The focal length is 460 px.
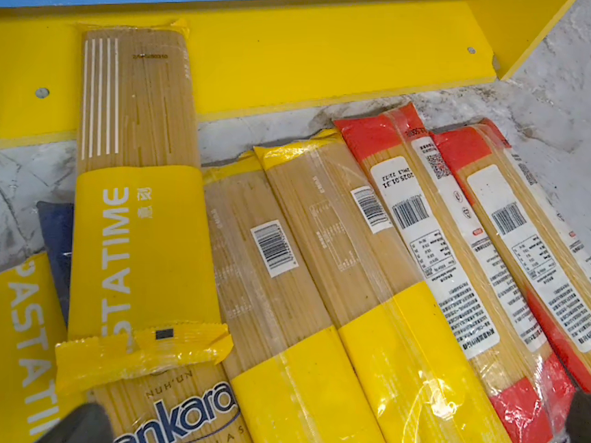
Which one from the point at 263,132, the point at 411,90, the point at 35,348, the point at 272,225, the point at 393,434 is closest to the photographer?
the point at 35,348

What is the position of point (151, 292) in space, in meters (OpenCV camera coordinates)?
(-0.085, 0.038, 0.296)

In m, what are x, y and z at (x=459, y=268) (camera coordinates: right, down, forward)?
(0.135, 0.035, 0.372)

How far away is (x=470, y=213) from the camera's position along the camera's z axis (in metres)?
0.398

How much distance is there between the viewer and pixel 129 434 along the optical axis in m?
0.290

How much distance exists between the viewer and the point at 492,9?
19.13 inches

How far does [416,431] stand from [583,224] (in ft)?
0.908

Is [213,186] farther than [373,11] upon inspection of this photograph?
No

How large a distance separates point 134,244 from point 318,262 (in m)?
0.130

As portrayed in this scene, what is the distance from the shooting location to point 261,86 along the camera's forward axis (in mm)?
420

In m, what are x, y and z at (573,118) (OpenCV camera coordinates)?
(0.326, -0.111, 0.501)

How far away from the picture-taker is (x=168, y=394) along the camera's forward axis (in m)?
0.302

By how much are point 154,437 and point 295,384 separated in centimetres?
8.7

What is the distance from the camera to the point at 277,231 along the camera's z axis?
35.8 cm

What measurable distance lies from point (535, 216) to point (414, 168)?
120 mm

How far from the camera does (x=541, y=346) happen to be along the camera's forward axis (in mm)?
363

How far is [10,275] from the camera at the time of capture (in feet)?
1.032

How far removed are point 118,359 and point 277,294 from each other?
0.352 feet

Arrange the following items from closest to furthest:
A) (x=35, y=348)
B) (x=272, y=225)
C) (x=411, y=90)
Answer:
(x=35, y=348) < (x=272, y=225) < (x=411, y=90)

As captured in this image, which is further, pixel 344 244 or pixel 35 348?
pixel 344 244

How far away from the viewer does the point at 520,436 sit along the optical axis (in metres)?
0.340

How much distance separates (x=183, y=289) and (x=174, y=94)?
14.9 cm

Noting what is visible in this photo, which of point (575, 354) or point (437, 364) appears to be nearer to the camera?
point (437, 364)
